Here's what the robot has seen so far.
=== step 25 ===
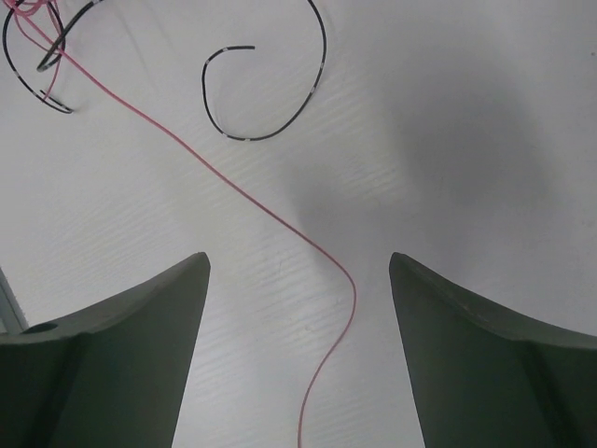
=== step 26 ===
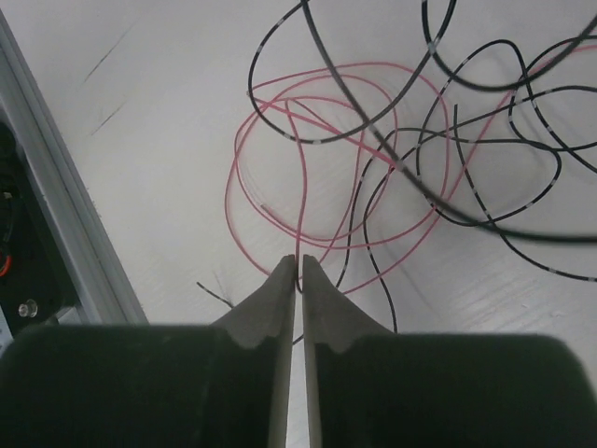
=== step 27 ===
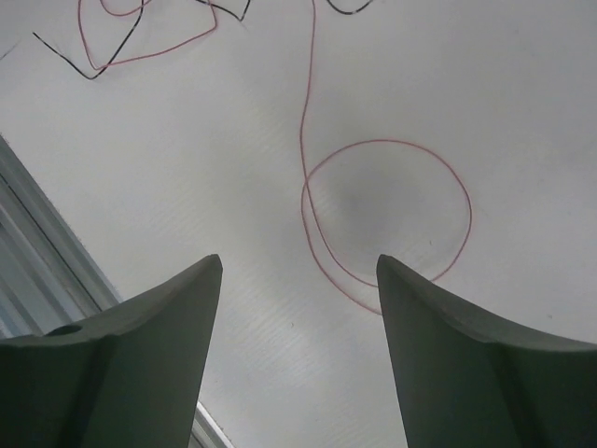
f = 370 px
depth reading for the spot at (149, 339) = 8 centimetres.
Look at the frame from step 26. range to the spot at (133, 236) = 25 centimetres.
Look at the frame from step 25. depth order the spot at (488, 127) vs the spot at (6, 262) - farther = The spot at (6, 262).
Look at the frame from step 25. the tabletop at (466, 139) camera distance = 18 centimetres.
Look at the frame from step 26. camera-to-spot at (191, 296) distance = 23 centimetres.
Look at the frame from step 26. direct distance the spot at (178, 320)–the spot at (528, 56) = 24 centimetres.
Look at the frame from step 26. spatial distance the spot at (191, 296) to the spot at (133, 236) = 6 centimetres.
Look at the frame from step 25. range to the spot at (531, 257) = 17 centimetres.
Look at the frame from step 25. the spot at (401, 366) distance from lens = 20 centimetres.
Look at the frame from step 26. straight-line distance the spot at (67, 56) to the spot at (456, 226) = 31 centimetres.
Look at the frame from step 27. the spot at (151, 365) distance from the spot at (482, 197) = 25 centimetres.
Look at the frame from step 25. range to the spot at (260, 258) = 21 centimetres.
